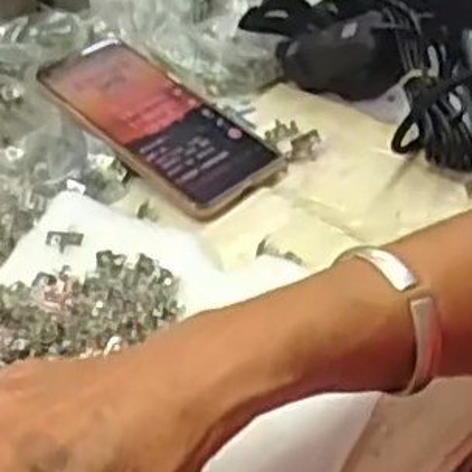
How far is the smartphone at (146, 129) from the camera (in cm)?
56.3
